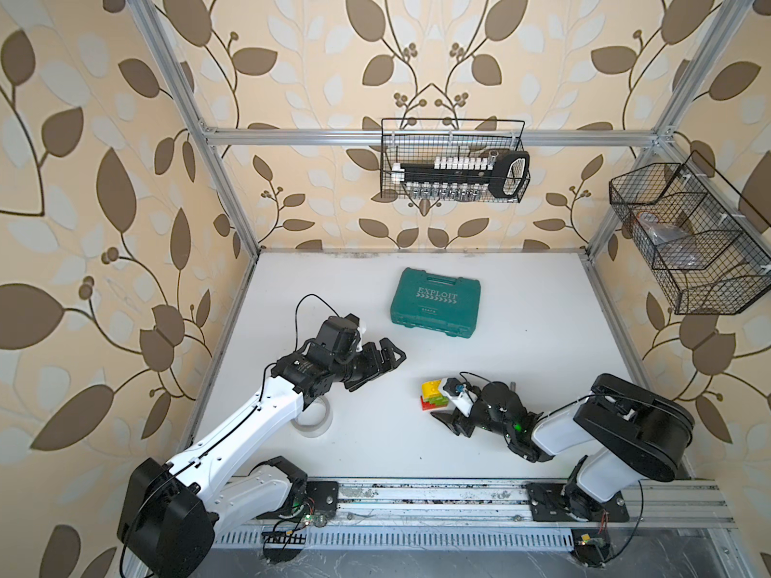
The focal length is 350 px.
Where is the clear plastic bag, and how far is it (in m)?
(676, 246), 0.712 m
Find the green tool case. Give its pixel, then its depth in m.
(450, 305), 1.032 m
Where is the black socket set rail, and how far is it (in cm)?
(504, 173), 85.2 cm
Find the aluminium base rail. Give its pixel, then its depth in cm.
(364, 504), 76.4 cm
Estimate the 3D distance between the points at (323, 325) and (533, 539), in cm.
60.8
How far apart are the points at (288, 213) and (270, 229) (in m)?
0.109
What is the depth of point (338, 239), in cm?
123.2
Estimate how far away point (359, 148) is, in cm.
96.7
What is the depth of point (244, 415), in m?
0.488
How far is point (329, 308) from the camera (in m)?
0.711
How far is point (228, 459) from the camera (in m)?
0.441
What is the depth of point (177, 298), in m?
0.866
